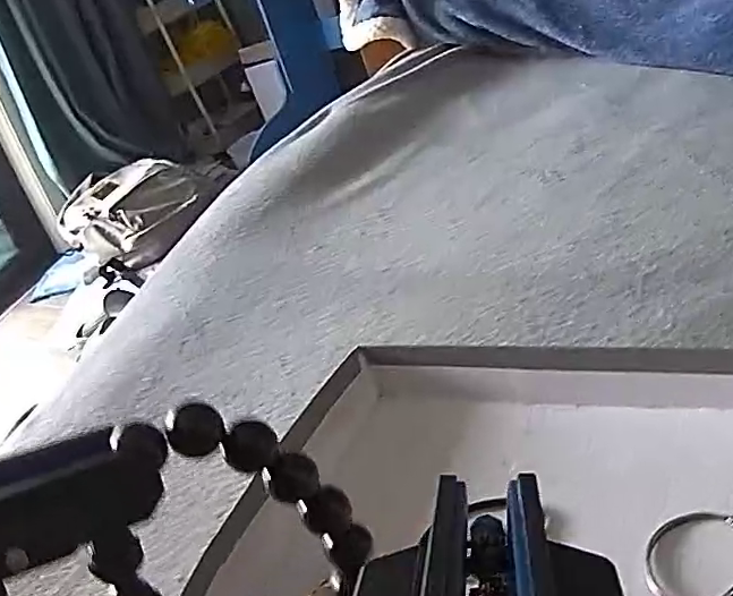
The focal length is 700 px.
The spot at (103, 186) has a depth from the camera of 1.787 meters.
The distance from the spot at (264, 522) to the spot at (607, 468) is 0.171 meters.
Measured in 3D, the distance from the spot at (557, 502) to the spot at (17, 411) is 1.337 meters.
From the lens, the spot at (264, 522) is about 0.335 meters away.
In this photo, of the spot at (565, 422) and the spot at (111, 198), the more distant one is the spot at (111, 198).
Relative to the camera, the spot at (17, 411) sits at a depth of 1.338 meters.
